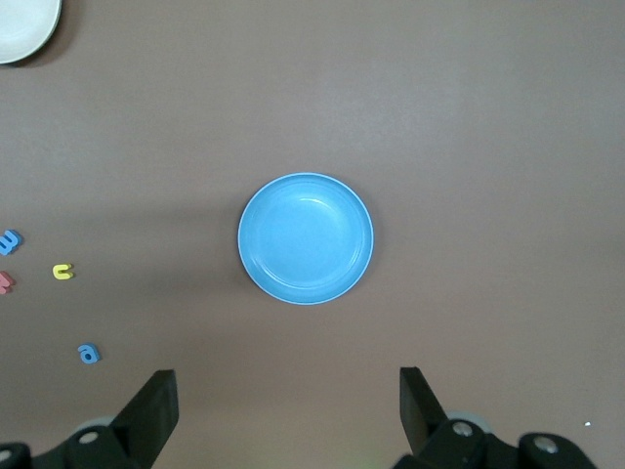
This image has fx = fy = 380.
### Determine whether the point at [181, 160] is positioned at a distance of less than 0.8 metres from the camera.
yes

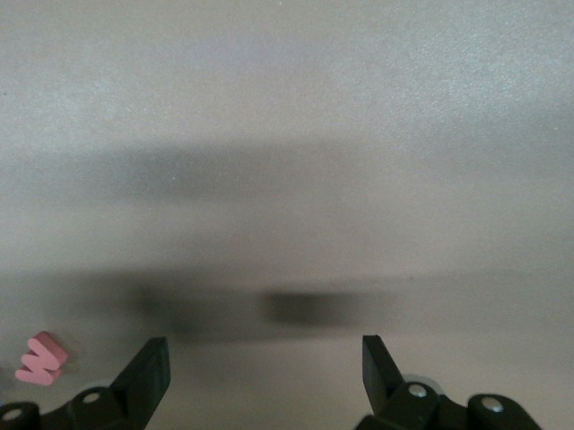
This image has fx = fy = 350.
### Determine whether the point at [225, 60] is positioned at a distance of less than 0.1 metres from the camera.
no

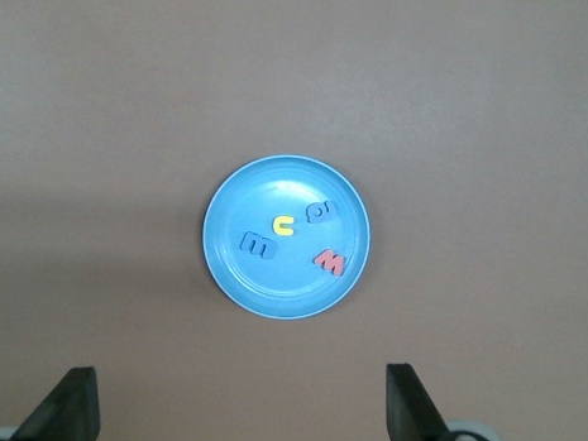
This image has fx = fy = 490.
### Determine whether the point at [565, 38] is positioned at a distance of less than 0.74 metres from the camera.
yes

